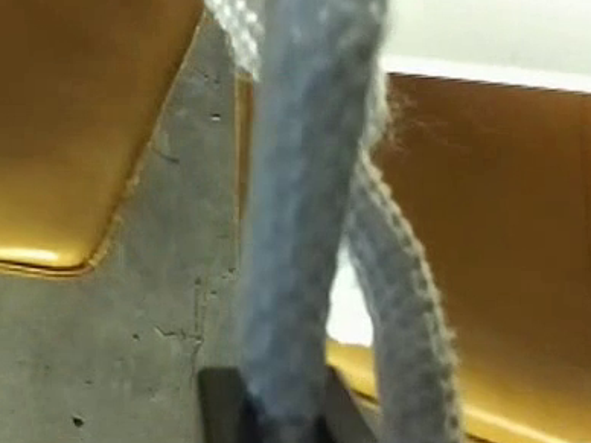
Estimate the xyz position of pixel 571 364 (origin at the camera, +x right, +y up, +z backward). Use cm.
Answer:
(12.0, -6.5, -52.4)

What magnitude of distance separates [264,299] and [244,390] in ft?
0.05

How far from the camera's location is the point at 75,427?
0.55 m

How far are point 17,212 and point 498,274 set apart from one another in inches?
8.82

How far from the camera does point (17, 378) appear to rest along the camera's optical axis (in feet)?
1.81

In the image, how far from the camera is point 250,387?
0.15m

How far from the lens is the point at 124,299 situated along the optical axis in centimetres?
60.8

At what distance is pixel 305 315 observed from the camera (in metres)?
0.15

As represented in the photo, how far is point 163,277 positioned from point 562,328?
0.21 metres

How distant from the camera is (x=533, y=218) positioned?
563mm

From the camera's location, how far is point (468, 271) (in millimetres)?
530

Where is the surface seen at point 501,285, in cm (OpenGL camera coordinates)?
(9.1, -3.0, -53.4)

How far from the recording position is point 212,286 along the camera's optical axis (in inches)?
24.85

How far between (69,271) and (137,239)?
0.634 ft

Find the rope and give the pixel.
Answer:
(319, 116)
